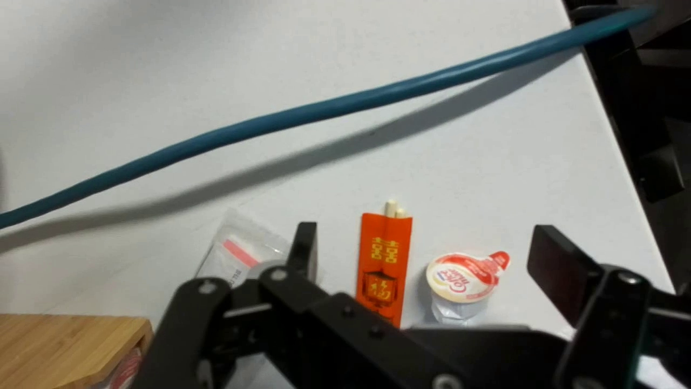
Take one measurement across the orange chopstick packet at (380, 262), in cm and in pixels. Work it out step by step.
True size ≈ 2.8 cm
Edges: (358, 260), (407, 265)
Apparent size = sqrt((407 - 358)^2 + (265 - 260)^2) = 49 px
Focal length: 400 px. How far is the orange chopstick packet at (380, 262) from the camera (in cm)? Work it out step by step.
Distance from the camera = focal length * true size / apparent size = 400 * 2.8 / 49 = 22.9 cm
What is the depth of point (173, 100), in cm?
21.1
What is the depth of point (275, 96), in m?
0.203
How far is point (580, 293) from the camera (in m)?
0.128
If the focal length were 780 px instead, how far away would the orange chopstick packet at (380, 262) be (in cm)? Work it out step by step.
Distance from the camera = focal length * true size / apparent size = 780 * 2.8 / 49 = 44.6 cm
